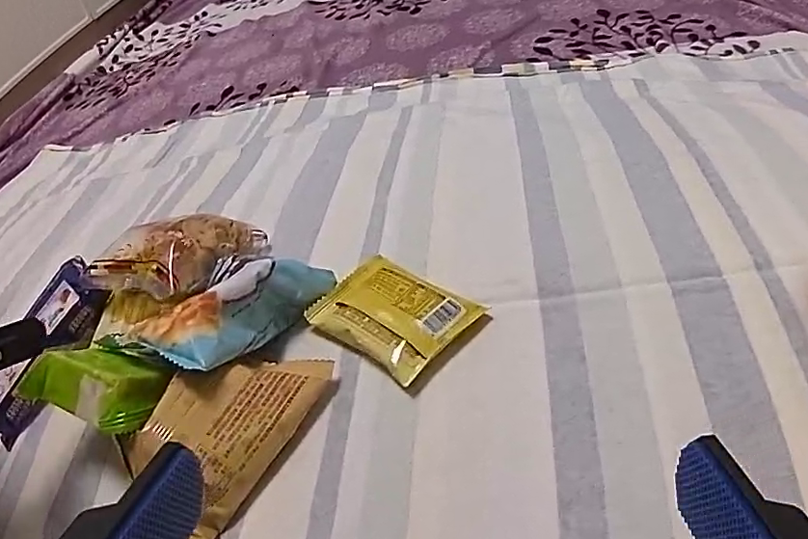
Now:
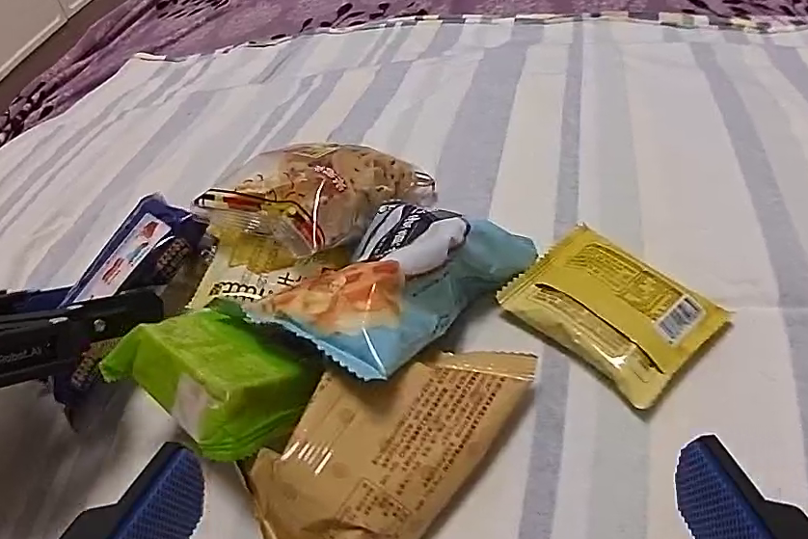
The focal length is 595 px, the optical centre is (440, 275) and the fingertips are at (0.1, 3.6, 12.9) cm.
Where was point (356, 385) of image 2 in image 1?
[190, 380]
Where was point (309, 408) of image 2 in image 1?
[162, 399]
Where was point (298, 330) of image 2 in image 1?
[151, 347]
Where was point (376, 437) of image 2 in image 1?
[210, 417]
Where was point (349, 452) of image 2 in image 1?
[190, 427]
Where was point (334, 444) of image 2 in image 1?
[178, 421]
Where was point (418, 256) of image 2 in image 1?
[231, 287]
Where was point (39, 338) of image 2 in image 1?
out of view
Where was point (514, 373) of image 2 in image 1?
[316, 373]
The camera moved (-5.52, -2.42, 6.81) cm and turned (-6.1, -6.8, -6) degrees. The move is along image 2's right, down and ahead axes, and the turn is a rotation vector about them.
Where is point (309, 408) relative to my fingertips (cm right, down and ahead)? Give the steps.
Same point in image 1: (162, 399)
Lens distortion: too large to triangulate
Depth ≈ 17.6 cm
Right of the camera ≈ -4.0 cm
Down from the camera ≈ 4.1 cm
Offset = (right, down, depth) − fingertips = (-4.0, 4.1, 17.6) − (0.1, 3.6, 12.9) = (-4.1, 0.5, 4.7) cm
Is that point where the fingertips would close? no
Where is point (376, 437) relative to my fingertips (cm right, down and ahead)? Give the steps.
Same point in image 1: (210, 417)
Lens distortion: large, but it has little effect on this depth
With the camera's turn undone = (210, 417) rotated by (6.1, 6.8, 6) degrees = (282, 328)
Parallax in y = 328 − 437 = -109 px
Pixels from centre = 328 − 275 = 53 px
Depth = (focal length × move down − pixels from centre × move ahead) / parallax = (595 × (-2.42) − 53 × 6.81) / (-109) = (-1439.9 − 360.93) / (-109) = -1800.83 / (-109) = 16.5 cm
Right of the camera = (x − centre x) × depth / focal length = (376 − 440) × 16.5 / 595 = -1.8 cm
Down from the camera = (y − centre y) × depth / focal length = (437 − 275) × 16.5 / 595 = 4.5 cm
Offset = (right, down, depth) − fingertips = (-1.8, 4.5, 16.5) − (0.1, 3.6, 12.9) = (-1.9, 0.9, 3.6) cm
Is that point where the fingertips would close? no
